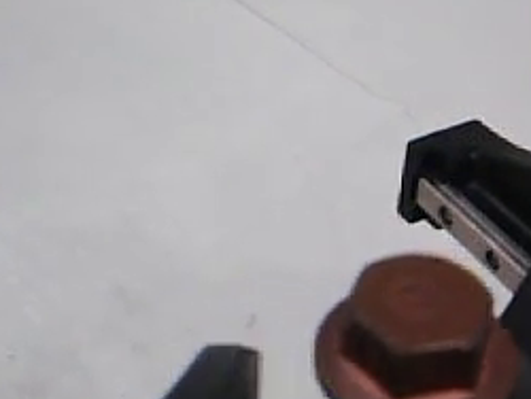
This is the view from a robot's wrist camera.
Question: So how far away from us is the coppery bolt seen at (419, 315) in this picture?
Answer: I'd estimate 91 mm.

